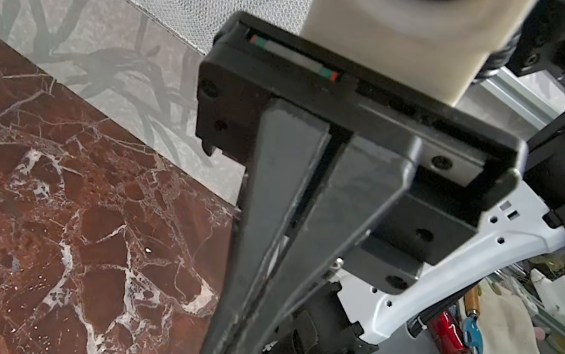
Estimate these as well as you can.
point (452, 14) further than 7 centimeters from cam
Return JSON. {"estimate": true}
